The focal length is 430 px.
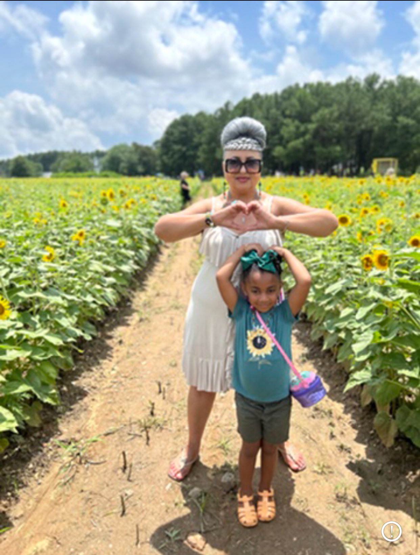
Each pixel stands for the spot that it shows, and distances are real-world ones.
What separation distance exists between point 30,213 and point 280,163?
52.1 metres

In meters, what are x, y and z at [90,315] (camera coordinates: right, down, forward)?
(-1.20, 0.38, 4.27)

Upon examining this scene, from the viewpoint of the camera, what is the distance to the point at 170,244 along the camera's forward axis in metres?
11.5

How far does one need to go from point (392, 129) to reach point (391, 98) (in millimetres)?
5182

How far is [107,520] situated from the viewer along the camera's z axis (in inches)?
91.2

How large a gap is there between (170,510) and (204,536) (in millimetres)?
264

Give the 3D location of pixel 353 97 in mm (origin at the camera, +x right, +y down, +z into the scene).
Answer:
(17524, -21983, 51906)

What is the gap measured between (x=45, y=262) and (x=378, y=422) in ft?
9.43

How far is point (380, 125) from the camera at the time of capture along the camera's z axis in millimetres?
48281

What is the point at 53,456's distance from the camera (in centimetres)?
284

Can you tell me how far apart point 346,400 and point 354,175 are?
52.8 meters

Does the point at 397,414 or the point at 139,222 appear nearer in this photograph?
the point at 397,414

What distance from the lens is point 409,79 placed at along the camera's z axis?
180ft

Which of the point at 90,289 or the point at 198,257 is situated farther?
the point at 198,257

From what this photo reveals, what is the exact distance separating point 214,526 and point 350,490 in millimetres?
831

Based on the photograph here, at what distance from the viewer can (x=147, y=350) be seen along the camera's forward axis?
15.0 ft

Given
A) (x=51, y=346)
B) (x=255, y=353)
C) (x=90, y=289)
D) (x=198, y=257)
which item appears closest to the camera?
(x=255, y=353)

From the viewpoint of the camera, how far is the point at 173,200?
14359 mm

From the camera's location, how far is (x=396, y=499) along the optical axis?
7.92ft

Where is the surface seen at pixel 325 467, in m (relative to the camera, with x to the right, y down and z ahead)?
(0.74, 1.21, 2.70)

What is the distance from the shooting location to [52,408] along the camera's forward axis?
3285mm

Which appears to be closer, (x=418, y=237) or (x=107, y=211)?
(x=418, y=237)

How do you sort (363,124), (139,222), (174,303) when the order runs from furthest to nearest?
(363,124)
(139,222)
(174,303)
